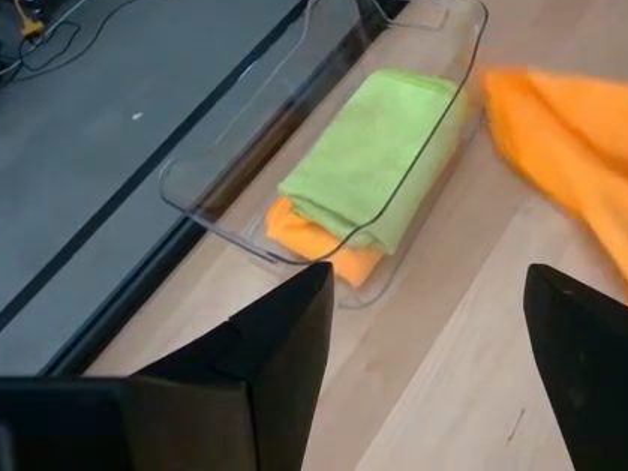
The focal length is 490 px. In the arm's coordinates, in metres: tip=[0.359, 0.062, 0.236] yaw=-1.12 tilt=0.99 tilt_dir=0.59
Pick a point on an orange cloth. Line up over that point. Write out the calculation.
Orange cloth: at (609, 141)
Spot straight below the gripper: (486, 460)
Error right in the image ≈ 0.124 m
Error up in the image ≈ 0.219 m
Image right, in the arm's axes = (cos(yaw), sin(yaw)) = (cos(-1.12), sin(-1.12)) = (0.436, -0.900)
Image up, in the arm's axes = (-sin(yaw), cos(yaw)) = (0.900, 0.436)
Move = error right × image right + error up × image up = 0.124 × (0.436, -0.900) + 0.219 × (0.900, 0.436) = (0.251, -0.016) m
New position = tip + move = (0.359, 0.062) + (0.251, -0.016) = (0.610, 0.046) m
Distance to move = √(0.251² + (-0.016)²) = 0.252 m
Lined up before moving (within 0.02 m)? 0.252 ≥ 0.02, so no
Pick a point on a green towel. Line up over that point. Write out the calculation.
Green towel: at (339, 186)
Spot straight below the gripper: (486, 460)
Error right in the image ≈ -0.089 m
Error up in the image ≈ 0.185 m
Image right, in the arm's axes = (cos(yaw), sin(yaw)) = (cos(-1.12), sin(-1.12)) = (0.436, -0.900)
Image up, in the arm's axes = (-sin(yaw), cos(yaw)) = (0.900, 0.436)
Move = error right × image right + error up × image up = -0.089 × (0.436, -0.900) + 0.185 × (0.900, 0.436) = (0.128, 0.161) m
New position = tip + move = (0.359, 0.062) + (0.128, 0.161) = (0.487, 0.223) m
Distance to move = √(0.128² + 0.161²) = 0.206 m
Lined up before moving (within 0.02 m)? 0.206 ≥ 0.02, so no
